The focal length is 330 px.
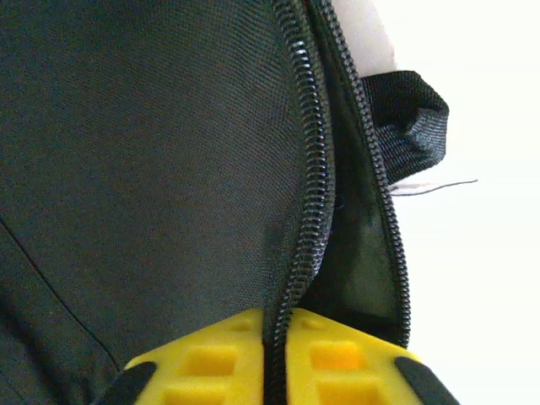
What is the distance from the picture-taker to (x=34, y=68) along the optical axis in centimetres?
14.1

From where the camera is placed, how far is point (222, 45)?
0.11 meters

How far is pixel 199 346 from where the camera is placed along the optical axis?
0.234 feet

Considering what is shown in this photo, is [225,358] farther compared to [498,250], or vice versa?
[498,250]

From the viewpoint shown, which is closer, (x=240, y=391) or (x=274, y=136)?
(x=240, y=391)

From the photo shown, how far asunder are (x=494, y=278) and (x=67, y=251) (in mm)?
209

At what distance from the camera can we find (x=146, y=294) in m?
0.16

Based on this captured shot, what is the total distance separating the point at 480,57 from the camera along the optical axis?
0.399 feet

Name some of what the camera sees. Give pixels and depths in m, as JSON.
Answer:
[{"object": "zip", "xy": [312, 169], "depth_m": 0.077}]

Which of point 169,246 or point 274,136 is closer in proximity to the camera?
point 274,136

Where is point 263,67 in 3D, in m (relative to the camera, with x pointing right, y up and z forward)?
(-0.002, 0.041, 0.101)

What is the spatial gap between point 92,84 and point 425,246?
162 mm

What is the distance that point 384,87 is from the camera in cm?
11.4

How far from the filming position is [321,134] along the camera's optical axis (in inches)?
3.04

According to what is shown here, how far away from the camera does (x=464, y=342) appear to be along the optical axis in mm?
166

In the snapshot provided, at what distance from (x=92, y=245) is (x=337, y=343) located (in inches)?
5.46

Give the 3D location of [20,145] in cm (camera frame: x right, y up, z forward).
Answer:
(-11.9, 2.6, 15.6)

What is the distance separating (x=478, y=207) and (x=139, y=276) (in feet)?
0.51
